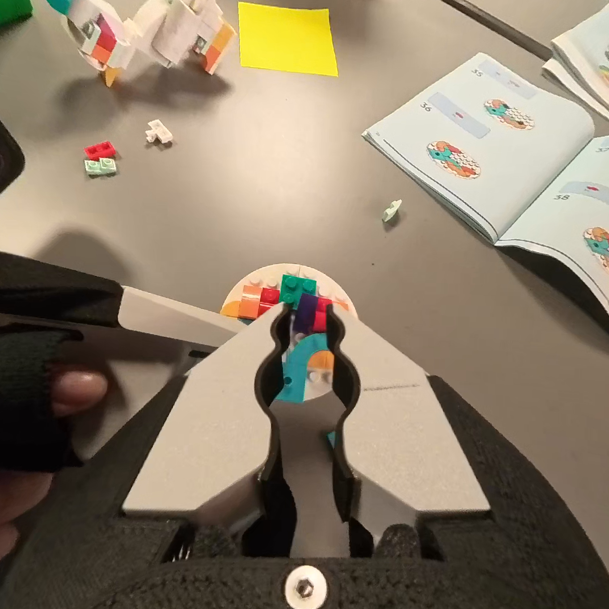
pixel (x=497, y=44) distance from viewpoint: 36.6 cm
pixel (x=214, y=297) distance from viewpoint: 21.0 cm
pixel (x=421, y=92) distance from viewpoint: 31.7 cm
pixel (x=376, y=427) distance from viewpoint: 7.8 cm
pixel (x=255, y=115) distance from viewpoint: 27.8 cm
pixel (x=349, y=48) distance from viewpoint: 32.9 cm
